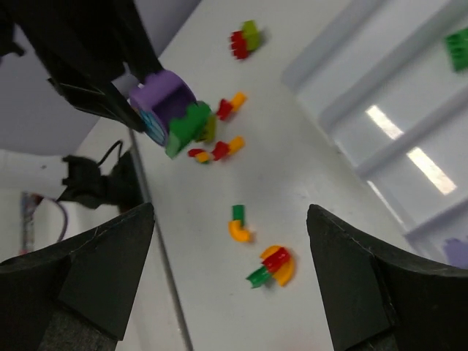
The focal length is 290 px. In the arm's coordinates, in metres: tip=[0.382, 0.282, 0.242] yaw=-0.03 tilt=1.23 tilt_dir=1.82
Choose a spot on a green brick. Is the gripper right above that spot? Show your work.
Green brick: at (455, 42)
Spot straight below the gripper: (360, 231)
Gap right in the image ≈ 0.115 m
Gap up in the image ≈ 0.177 m
Image right, in the arm's axes = (cos(yaw), sin(yaw)) = (cos(-0.03), sin(-0.03)) = (1.000, -0.030)
Image up, in the arm's axes = (-sin(yaw), cos(yaw)) = (0.030, 1.000)
Move = gap right * image right + gap up * image up = 0.115 * (1.000, -0.030) + 0.177 * (0.030, 1.000) = (0.120, 0.174) m
Target = tip + move = (0.382, 0.282) + (0.120, 0.174) = (0.502, 0.456) m
Distance to move = sqrt(0.120^2 + 0.174^2) = 0.211 m
Lined up (within 0.02 m)? 0.211 >= 0.02, so no
